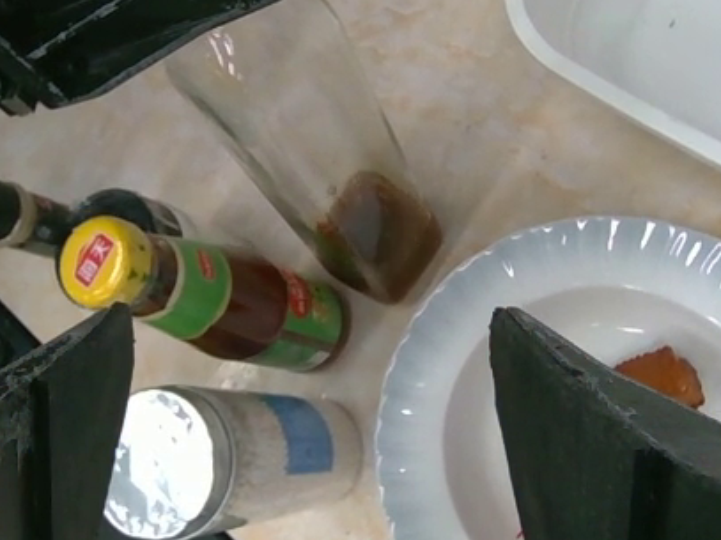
### pixel x=629, y=216 or pixel x=252, y=41 nearer to camera
pixel x=252, y=41

### Please report the distance between the lens and pixel x=25, y=296. In cm, please.
52.4

### Report the depth value at pixel x=546, y=262. In cm, please.
36.6

### In the actual world, pixel x=629, y=216 is how far from pixel x=489, y=434 in cm?
13.0

### Less than 20 cm between the lens and pixel x=489, y=434? (yes/no)
no

